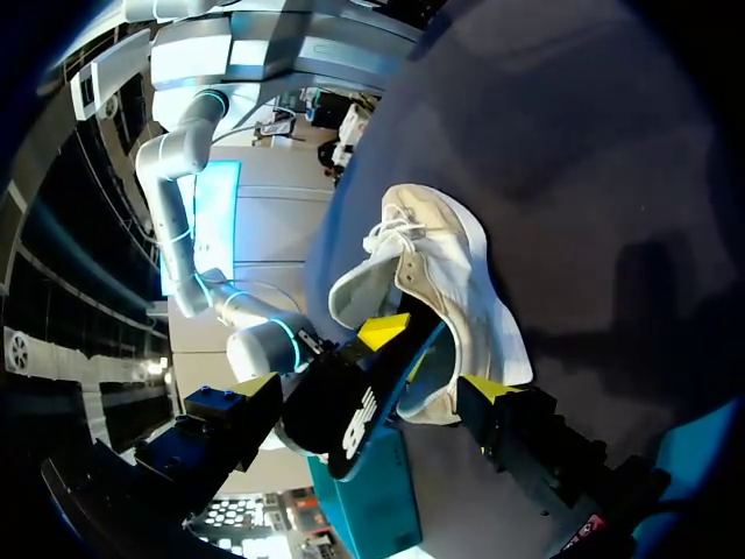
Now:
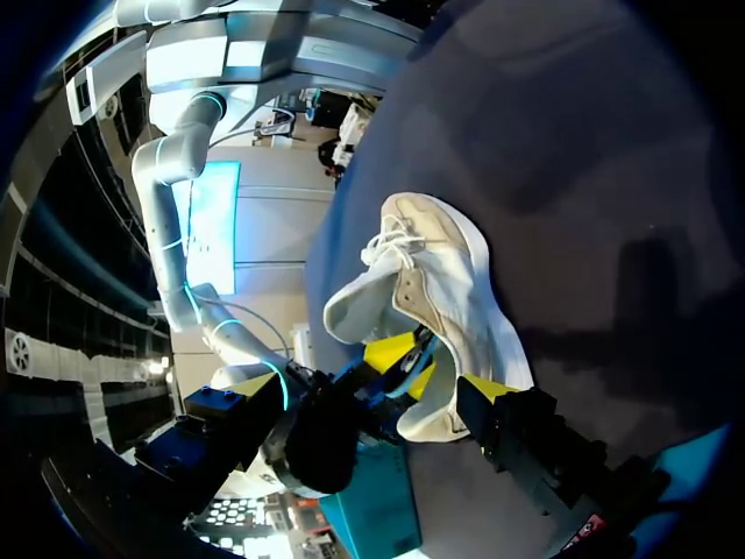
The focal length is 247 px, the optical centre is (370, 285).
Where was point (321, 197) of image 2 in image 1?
[321, 197]
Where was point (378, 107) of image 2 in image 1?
[378, 107]
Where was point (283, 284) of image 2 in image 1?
[282, 283]
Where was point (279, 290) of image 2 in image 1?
[279, 290]
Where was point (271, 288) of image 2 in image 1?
[270, 287]
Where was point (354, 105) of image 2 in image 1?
[354, 105]
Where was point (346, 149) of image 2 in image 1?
[345, 150]
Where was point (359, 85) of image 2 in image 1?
[359, 85]
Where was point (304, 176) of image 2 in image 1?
[303, 176]
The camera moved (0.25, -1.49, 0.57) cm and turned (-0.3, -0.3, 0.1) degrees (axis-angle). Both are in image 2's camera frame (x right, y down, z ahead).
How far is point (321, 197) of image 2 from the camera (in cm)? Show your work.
Same point in image 1: (321, 197)
Lens distortion: small
With the camera's turn undone = (321, 197) rotated by (0.3, 0.3, -0.1) degrees = (322, 196)
Parallax in x = 322 - 321 = 1 px, too small to triangulate
Estimated depth ~ 262.8 cm
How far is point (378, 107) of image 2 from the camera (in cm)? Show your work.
Same point in image 1: (378, 107)
Lens distortion: too large to triangulate
Estimated depth ~ 42.6 cm
